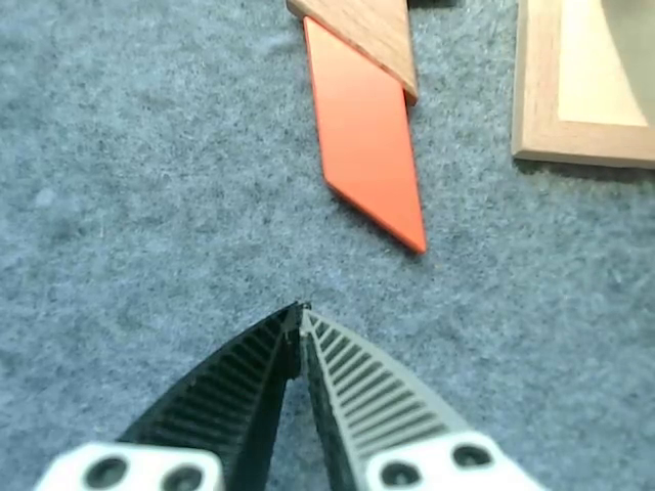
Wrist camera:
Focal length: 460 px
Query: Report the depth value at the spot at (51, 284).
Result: 5.3 in
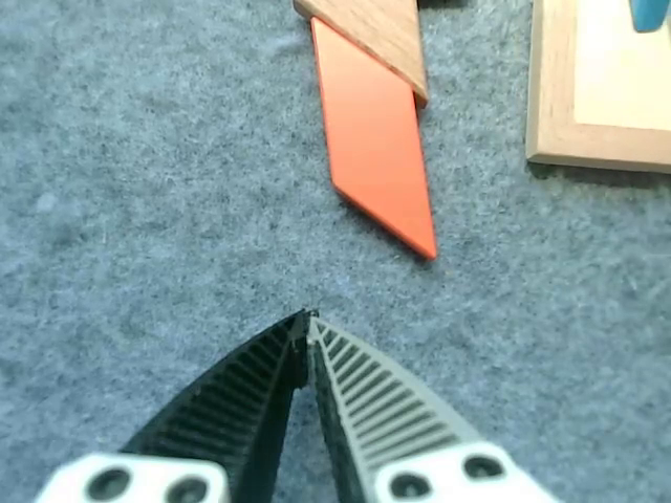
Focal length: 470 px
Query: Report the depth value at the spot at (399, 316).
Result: 5.3 in
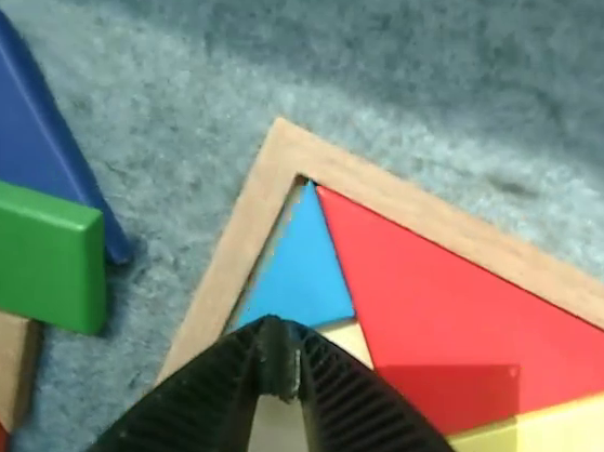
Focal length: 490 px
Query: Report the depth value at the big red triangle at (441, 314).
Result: 4.6 in
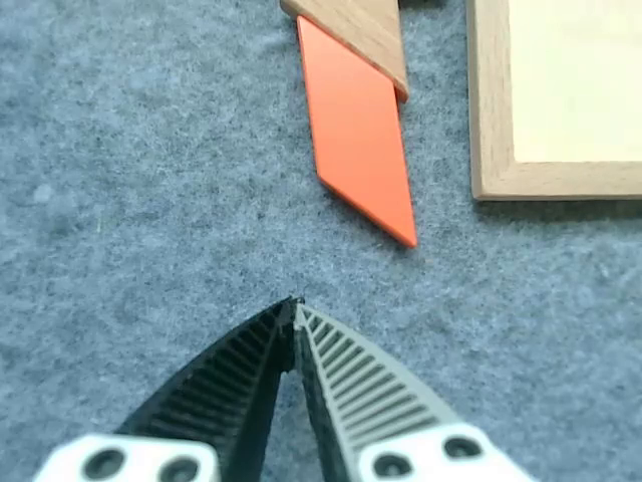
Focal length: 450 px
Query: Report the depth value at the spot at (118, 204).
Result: 5.4 in
